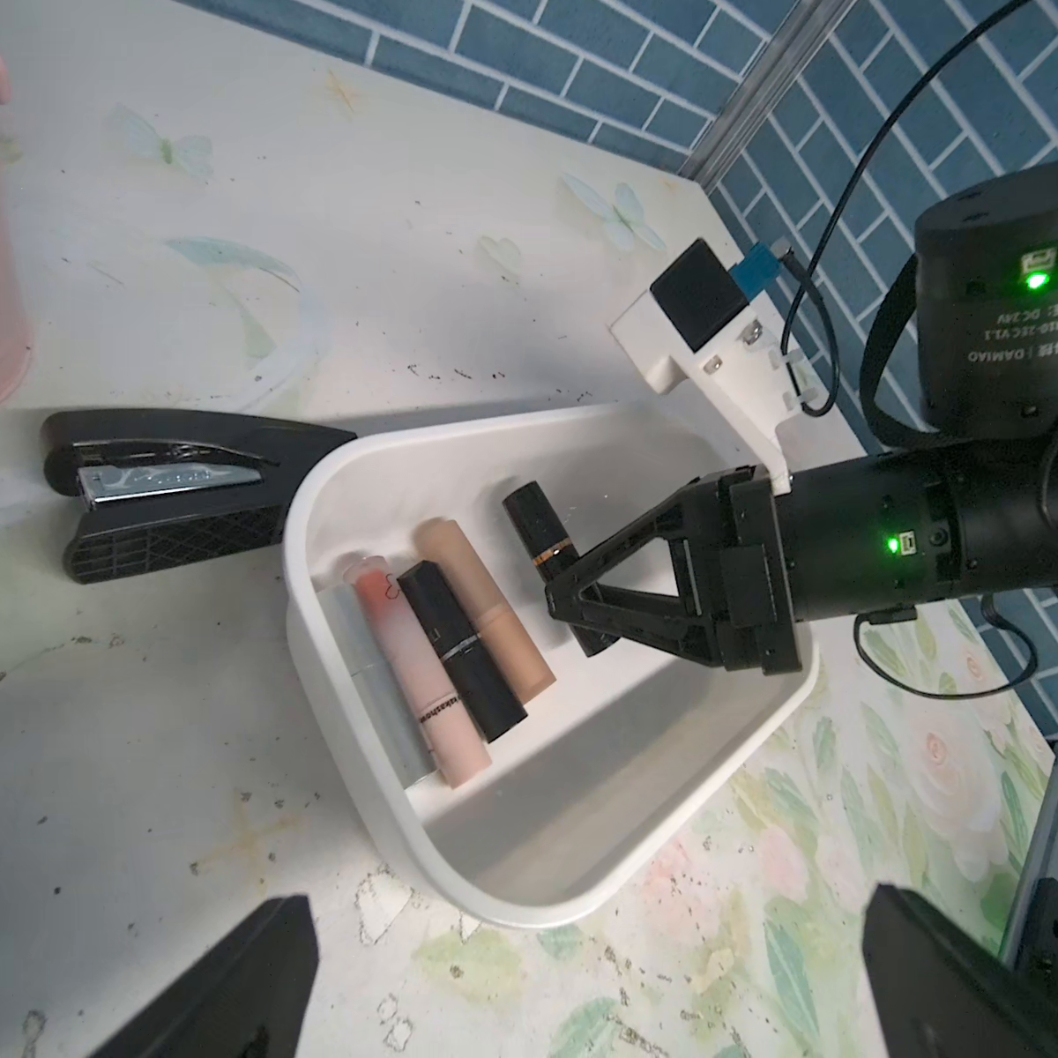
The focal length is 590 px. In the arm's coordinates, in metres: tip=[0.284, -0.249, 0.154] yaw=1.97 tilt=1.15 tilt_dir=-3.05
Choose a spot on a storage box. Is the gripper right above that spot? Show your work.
Storage box: at (347, 458)
Where the gripper would land: (339, 949)
Offset right in the picture ≈ -0.044 m
Offset up in the picture ≈ 0.125 m
Picture right, in the arm's axes = (cos(yaw), sin(yaw)) = (cos(1.97), sin(1.97)) = (-0.389, 0.921)
Picture up, in the arm's axes = (-sin(yaw), cos(yaw)) = (-0.921, -0.389)
Move = offset right × picture right + offset up × picture up = -0.044 × (-0.389, 0.921) + 0.125 × (-0.921, -0.389) = (-0.098, -0.089) m
New position = tip + move = (0.284, -0.249) + (-0.098, -0.089) = (0.186, -0.338) m
Length of the move = √((-0.098)² + (-0.089)²) = 0.132 m
Lined up (within 0.02 m)? 0.132 ≥ 0.02, so no
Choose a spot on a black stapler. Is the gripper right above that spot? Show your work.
Black stapler: at (173, 495)
Where the gripper would land: (339, 949)
Offset right in the picture ≈ -0.089 m
Offset up in the picture ≈ 0.119 m
Picture right, in the arm's axes = (cos(yaw), sin(yaw)) = (cos(1.97), sin(1.97)) = (-0.389, 0.921)
Picture up, in the arm's axes = (-sin(yaw), cos(yaw)) = (-0.921, -0.389)
Move = offset right × picture right + offset up × picture up = -0.089 × (-0.389, 0.921) + 0.119 × (-0.921, -0.389) = (-0.075, -0.128) m
New position = tip + move = (0.284, -0.249) + (-0.075, -0.128) = (0.209, -0.377) m
Length of the move = √((-0.075)² + (-0.128)²) = 0.148 m
Lined up (within 0.02 m)? 0.148 ≥ 0.02, so no
